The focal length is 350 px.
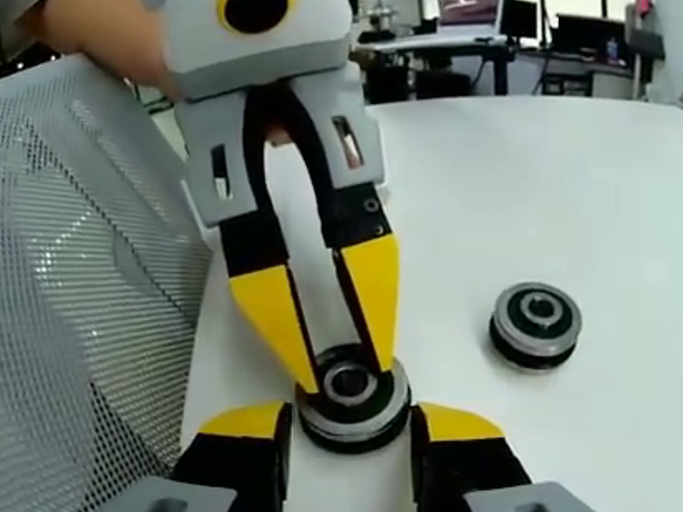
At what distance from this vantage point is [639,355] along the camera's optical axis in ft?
0.388

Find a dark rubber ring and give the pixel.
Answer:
(503,333)

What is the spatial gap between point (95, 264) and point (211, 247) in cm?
10.0

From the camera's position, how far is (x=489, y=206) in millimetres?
238

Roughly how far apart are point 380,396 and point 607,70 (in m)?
2.221

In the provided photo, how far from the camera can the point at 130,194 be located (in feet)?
0.658

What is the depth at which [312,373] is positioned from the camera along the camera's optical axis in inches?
4.66

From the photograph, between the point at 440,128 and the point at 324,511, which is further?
the point at 440,128

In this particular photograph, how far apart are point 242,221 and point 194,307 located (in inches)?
4.23

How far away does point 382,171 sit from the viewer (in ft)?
0.435

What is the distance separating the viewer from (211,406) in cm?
13.9

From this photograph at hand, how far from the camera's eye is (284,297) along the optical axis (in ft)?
0.390

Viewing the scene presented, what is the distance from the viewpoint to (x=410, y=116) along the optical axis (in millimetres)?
446

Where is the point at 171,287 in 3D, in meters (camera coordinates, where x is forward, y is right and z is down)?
(0.198, -0.104, 0.021)

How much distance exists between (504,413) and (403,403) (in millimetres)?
43

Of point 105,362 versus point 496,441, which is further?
point 105,362

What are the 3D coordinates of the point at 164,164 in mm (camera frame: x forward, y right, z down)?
(256, -145, -72)

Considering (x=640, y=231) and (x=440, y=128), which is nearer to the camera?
(x=640, y=231)
